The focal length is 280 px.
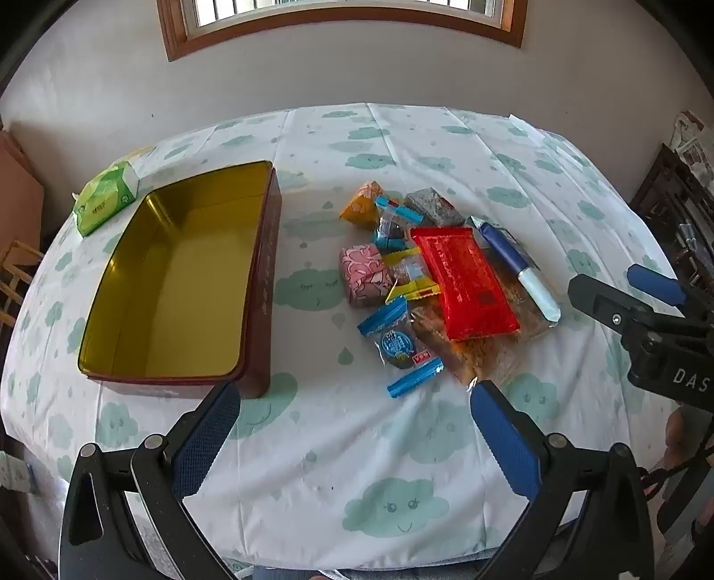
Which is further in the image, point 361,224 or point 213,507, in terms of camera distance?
point 361,224

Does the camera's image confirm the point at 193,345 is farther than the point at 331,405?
Yes

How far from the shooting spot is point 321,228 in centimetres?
27.1

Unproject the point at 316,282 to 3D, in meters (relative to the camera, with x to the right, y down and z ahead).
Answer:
(-0.034, -0.018, 0.236)

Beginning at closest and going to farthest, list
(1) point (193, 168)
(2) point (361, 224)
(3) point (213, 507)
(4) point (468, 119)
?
(3) point (213, 507)
(2) point (361, 224)
(1) point (193, 168)
(4) point (468, 119)

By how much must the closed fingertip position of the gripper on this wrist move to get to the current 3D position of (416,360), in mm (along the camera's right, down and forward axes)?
(41, 4, 49)

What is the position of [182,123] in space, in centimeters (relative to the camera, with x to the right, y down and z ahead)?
(-83.7, -87.3, 92.5)

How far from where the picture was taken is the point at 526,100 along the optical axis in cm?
86.0

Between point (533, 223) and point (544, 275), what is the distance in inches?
3.31

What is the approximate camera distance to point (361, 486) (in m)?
0.152

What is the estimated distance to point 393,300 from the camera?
0.203 metres

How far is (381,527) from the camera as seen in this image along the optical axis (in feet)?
0.446

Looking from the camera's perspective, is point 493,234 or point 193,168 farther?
point 193,168

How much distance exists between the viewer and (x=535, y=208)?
29.7 centimetres

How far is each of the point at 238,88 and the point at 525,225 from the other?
1.244 m

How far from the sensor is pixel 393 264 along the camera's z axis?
23.2 centimetres

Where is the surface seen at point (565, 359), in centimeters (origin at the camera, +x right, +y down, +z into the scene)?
(18.9, 5.1, 19.1)

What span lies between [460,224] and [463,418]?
173mm

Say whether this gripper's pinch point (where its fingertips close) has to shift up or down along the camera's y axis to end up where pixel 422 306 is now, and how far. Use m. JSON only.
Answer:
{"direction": "up", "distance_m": 0.033}

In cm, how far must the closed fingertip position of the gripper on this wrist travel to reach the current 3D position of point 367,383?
6.5

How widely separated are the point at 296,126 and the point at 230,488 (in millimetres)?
525

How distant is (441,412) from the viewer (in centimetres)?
17.7

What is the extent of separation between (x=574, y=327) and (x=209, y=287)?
35.7cm

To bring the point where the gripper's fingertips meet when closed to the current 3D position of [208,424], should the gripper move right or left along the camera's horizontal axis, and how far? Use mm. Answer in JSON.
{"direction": "left", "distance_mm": 49}

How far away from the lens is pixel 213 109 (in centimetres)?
90.8

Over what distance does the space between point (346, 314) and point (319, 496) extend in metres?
0.140

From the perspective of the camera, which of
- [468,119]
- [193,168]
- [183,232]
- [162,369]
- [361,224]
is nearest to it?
[162,369]
